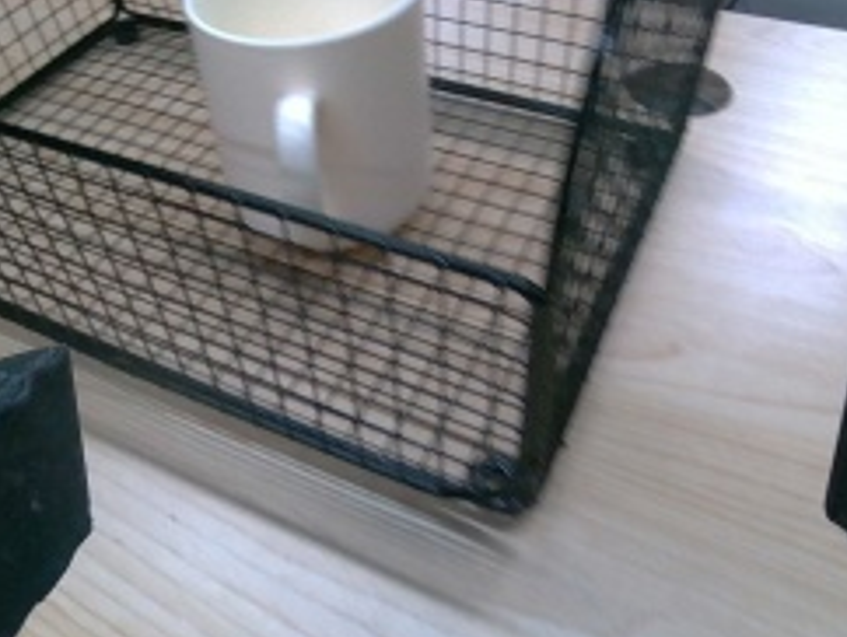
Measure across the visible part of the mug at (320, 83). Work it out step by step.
Actual span ≈ 7.5 cm
Endpoints: (203, 92), (423, 76)
Span in pixels = √((423 - 203)² + (92 - 76)²) = 221 px
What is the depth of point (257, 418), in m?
0.254
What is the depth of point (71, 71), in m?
0.415
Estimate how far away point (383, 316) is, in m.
0.283
